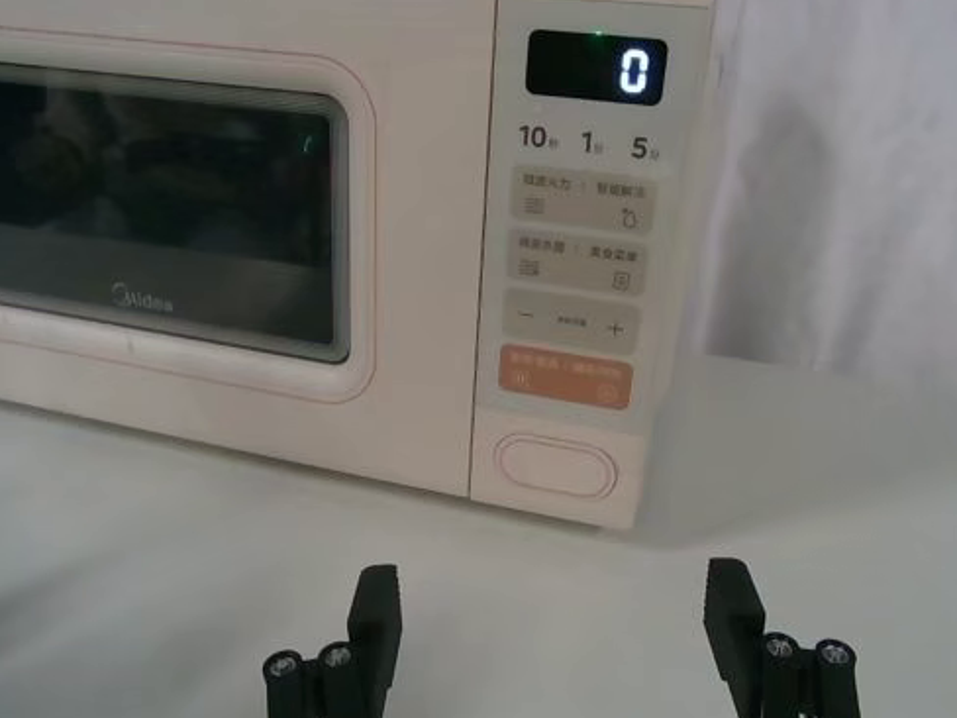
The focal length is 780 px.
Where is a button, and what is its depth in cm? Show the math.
Pixel: (555, 467)
Edge pixels: (495, 455), (616, 477)
Span in pixels = sqrt((616 - 495)^2 + (477 - 455)^2) = 123 px
True span: about 5.7 cm
Distance from the camera = focal length * true span / span in pixels = 780 * 5.7 / 123 = 36.1 cm
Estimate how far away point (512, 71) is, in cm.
29.8
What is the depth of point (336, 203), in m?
0.34
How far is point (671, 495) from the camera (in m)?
0.42
